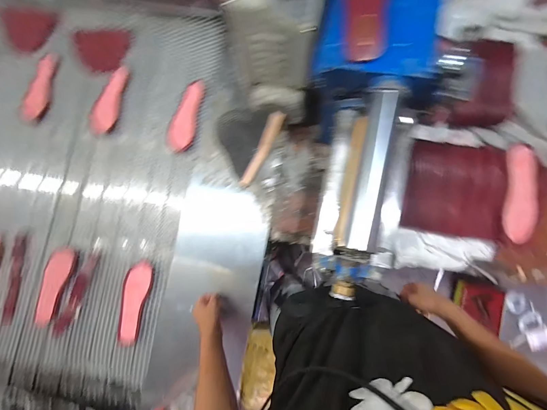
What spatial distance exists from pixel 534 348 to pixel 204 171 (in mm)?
1439

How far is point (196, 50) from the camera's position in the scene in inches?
32.61

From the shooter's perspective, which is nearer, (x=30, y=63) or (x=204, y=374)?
(x=204, y=374)

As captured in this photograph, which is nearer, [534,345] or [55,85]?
[55,85]

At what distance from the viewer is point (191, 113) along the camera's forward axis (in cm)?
79.2

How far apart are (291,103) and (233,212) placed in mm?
326

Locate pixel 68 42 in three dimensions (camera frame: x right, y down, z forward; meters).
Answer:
(-0.648, -0.514, 0.831)

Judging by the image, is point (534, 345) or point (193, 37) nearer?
point (193, 37)

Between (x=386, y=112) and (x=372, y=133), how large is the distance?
0.04 metres

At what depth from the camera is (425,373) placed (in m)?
0.25

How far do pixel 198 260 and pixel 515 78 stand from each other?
3.095 ft

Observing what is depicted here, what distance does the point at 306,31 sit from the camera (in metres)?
0.44

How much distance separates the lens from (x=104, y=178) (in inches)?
32.45

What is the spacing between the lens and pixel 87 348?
0.77 meters

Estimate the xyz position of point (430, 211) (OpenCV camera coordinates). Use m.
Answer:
(0.388, 0.016, 0.652)

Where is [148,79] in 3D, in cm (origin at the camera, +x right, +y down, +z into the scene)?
(-38.7, -38.8, 81.5)

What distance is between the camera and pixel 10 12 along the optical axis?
0.84 m

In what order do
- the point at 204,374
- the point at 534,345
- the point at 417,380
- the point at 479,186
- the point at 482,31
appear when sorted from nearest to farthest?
the point at 417,380 → the point at 204,374 → the point at 479,186 → the point at 482,31 → the point at 534,345

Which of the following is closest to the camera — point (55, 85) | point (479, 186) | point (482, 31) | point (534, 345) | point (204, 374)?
point (204, 374)

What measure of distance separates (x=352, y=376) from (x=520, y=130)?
784 millimetres

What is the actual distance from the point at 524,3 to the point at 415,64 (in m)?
0.71

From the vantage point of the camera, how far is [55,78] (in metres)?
0.84

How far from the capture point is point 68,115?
2.727ft
